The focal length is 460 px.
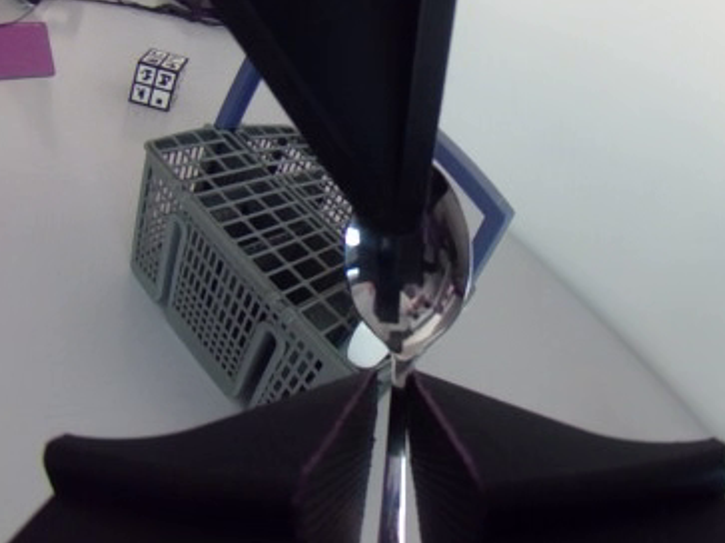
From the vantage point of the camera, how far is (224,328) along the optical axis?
27.8 cm

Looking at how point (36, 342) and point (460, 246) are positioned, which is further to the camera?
point (36, 342)

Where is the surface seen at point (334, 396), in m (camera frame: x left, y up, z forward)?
(0.005, -0.022, 0.076)

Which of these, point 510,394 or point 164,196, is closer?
point 164,196

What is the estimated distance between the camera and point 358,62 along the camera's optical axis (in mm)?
74

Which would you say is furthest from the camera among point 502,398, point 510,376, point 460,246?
point 510,376

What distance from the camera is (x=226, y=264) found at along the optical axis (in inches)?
10.10

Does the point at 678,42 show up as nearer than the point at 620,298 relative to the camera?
Yes

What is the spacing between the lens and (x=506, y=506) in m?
0.039

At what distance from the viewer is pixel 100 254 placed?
13.47 inches

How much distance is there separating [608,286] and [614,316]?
5.3 centimetres

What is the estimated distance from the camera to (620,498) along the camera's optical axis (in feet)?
0.123

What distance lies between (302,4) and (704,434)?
830 mm

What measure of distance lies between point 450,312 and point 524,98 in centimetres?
69.2

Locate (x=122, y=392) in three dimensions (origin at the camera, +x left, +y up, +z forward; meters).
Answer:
(0.165, -0.083, 0.273)

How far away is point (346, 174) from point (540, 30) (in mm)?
713

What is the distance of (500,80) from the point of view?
0.692 metres

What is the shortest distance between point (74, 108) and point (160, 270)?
1.080ft

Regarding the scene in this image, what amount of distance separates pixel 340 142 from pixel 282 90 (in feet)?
0.049

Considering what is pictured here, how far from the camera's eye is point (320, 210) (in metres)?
0.310

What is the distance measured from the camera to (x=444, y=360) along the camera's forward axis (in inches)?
17.39

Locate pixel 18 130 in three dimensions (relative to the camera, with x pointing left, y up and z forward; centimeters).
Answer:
(39.1, 15.3, 38.5)

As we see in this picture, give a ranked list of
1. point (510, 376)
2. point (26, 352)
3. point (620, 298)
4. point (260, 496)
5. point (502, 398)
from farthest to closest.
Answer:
point (620, 298) → point (510, 376) → point (502, 398) → point (26, 352) → point (260, 496)
